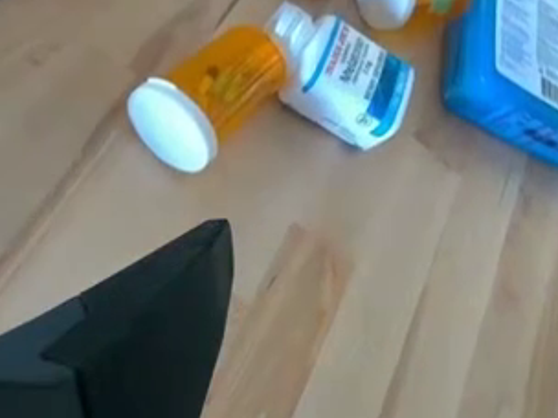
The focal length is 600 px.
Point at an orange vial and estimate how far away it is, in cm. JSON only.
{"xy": [195, 103], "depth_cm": 26.6}
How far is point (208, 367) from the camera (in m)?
0.094
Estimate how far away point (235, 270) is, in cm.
28.6
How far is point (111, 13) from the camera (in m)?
0.293
